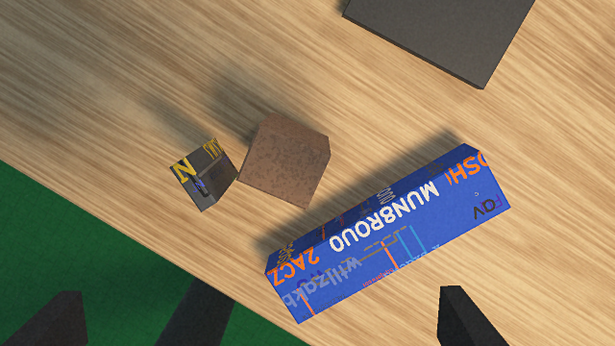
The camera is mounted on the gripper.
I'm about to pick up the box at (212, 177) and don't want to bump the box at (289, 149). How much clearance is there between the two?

0.010 metres

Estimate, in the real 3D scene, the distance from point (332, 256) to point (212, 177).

0.060 metres

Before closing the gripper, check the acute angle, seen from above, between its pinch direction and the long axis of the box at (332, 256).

31°

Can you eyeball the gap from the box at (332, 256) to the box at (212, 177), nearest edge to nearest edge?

0.040 metres

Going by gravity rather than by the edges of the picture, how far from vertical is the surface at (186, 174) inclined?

89°

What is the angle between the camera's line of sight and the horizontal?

78°

